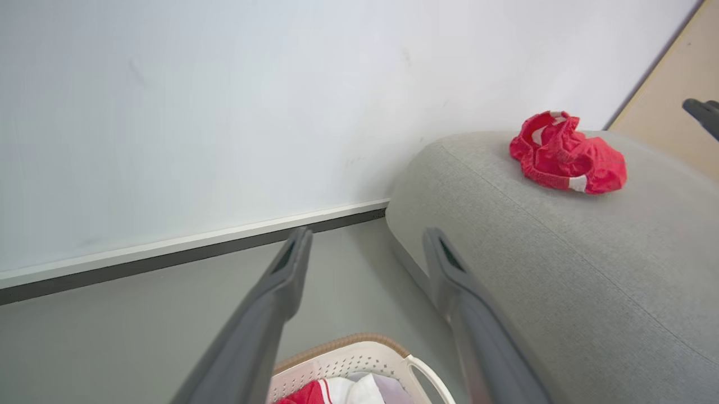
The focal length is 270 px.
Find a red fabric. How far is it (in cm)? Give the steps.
Location: (570, 155)
Edges: (522, 127), (614, 190)
Size in pixels = √((614 - 522)² + (190 - 127)²) = 112 px
Physical size ≈ 16.5 cm
Distance from the camera = focal length · physical size / size in pixels = 270 · 16.5 / 112 = 39.8 cm
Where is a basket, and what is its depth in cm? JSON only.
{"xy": [363, 352], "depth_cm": 39.9}
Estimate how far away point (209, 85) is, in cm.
39.0
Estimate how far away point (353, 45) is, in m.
0.458
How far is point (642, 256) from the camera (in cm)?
34.3
